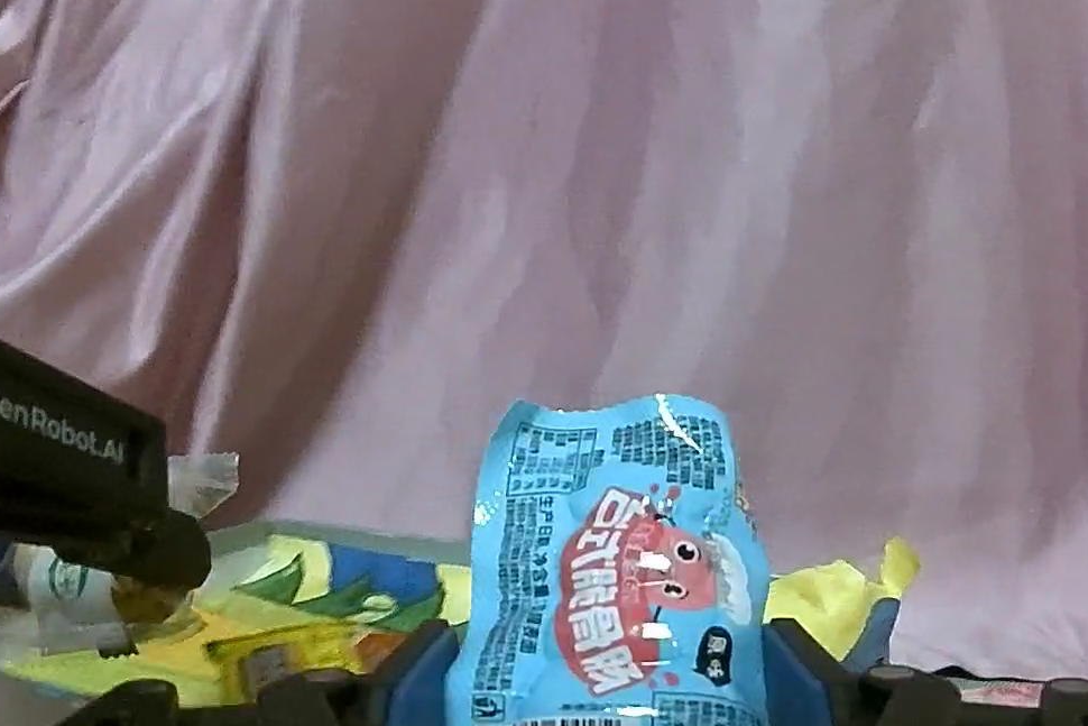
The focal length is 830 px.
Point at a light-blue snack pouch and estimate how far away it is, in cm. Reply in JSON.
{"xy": [606, 683], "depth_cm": 12.3}
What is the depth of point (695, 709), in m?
0.12
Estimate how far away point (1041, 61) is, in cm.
42.0
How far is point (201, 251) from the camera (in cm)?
43.0
